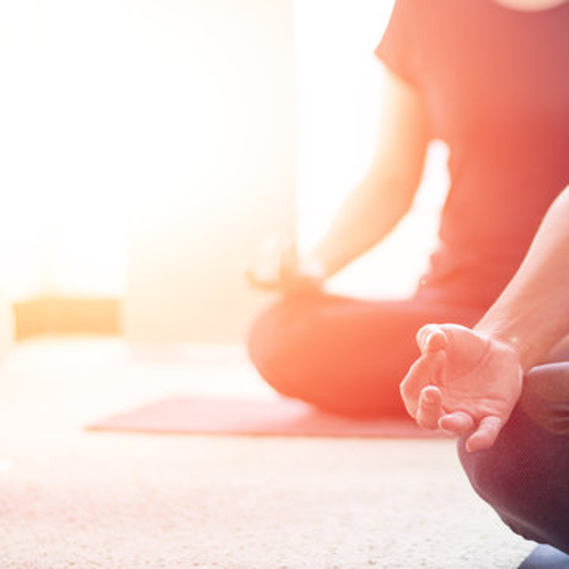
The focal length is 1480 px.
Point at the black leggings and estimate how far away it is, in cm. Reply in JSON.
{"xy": [388, 346], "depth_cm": 288.9}
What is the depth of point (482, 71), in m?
2.79
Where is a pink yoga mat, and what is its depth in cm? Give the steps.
Pixel: (252, 421)
Edges: (87, 427), (444, 433)
Size in pixels = √((444 − 87)² + (433 − 427)²) = 357 px
Physical size ≈ 71.9 cm
Distance from the camera = focal length × physical size ÷ size in pixels = 1480 × 71.9 ÷ 357 = 298.1 cm
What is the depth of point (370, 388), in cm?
293.8
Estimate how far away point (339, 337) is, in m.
2.90
